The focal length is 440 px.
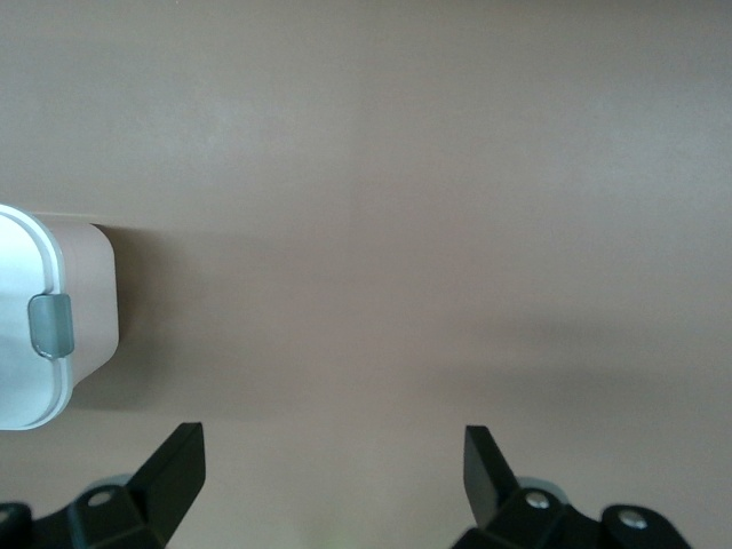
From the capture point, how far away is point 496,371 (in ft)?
1.926

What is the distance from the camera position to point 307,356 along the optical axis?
1.949 ft

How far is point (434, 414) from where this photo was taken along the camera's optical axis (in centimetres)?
60.1

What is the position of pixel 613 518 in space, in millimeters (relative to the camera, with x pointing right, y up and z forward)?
(55, -55, 99)

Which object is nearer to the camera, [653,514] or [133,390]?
[653,514]

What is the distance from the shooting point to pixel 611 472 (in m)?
0.605

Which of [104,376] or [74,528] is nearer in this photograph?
[74,528]

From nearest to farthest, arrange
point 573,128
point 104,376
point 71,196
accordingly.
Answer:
point 573,128 < point 71,196 < point 104,376

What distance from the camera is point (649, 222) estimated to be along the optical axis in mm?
547

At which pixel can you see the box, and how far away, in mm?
(24, 343), 429 mm

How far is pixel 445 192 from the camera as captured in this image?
0.551 m

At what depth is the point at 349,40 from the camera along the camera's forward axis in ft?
1.721

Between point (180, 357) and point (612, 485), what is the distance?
62.2cm

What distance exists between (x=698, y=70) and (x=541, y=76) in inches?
7.15

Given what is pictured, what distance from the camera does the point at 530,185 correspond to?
1.790 ft

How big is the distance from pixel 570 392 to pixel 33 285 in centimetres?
63.2

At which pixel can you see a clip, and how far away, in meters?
(49, 324), 0.421 meters

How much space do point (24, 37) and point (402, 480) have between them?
74.9cm

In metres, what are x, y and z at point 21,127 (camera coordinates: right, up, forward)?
(-0.440, 0.189, 0.555)
